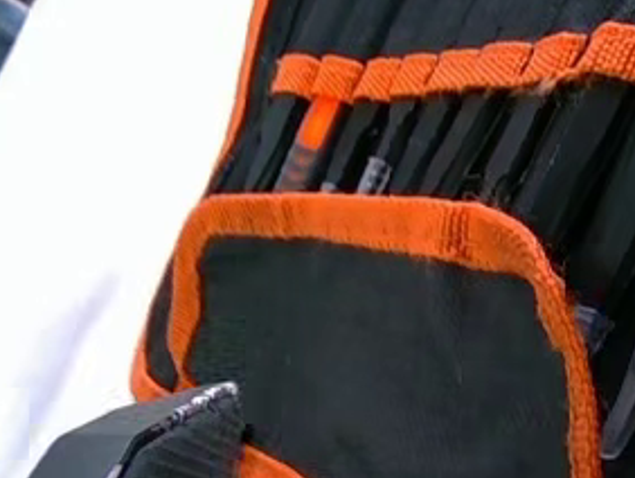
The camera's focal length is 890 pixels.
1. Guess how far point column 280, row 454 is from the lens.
Approximately 16.8 centimetres.
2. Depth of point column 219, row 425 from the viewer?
Approximately 9.6 centimetres.
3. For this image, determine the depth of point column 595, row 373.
Approximately 11.5 centimetres.
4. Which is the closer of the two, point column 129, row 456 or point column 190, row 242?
Point column 129, row 456.
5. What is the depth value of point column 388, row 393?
Approximately 14.7 centimetres.
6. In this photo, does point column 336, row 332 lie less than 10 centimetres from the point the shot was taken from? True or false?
False.
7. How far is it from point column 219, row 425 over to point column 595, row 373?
Approximately 5.2 centimetres.
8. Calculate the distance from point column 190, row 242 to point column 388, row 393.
Approximately 8.8 centimetres.
